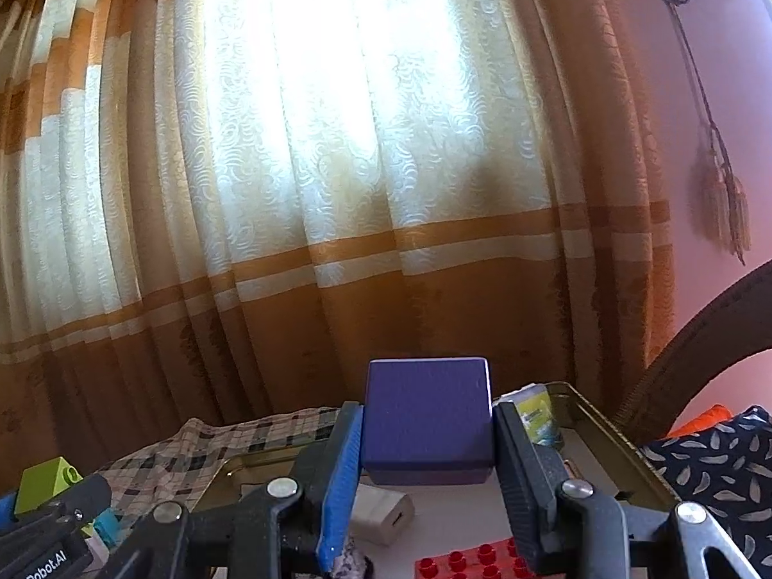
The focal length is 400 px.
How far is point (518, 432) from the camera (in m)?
0.099
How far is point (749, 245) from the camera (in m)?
0.496
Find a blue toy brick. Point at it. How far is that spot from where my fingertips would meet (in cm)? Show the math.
Where the fingertips would meet: pixel (429, 420), depth ≈ 12.9 cm
Blue toy brick: pixel (426, 408), depth ≈ 11.3 cm
Forward = object depth - fingertip depth = 11.3 - 12.9 = -1.6 cm
Right of the fingertips ≈ -0.1 cm
Down from the fingertips ≈ -0.8 cm
Total distance = √(forward² + right² + down²) = √((-1.6)² + (-0.1)² + (-0.8)²) = 1.8 cm
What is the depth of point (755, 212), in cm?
49.6
